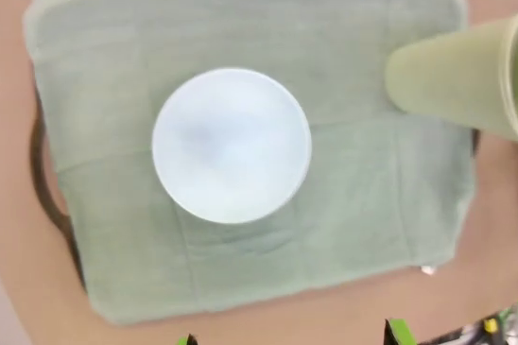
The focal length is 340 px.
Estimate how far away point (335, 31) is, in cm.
26.4
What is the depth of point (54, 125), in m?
0.24
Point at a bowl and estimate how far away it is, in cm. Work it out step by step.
Pixel: (232, 146)
Opposite edges: (231, 68), (231, 223)
Span in the image = 223 − 68 = 155 px
True span ≈ 12.2 cm
Distance = focal length × true span / span in the image = 340 × 12.2 / 155 = 26.8 cm
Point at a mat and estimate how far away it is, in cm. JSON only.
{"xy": [250, 253], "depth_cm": 31.9}
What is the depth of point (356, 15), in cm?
26.2
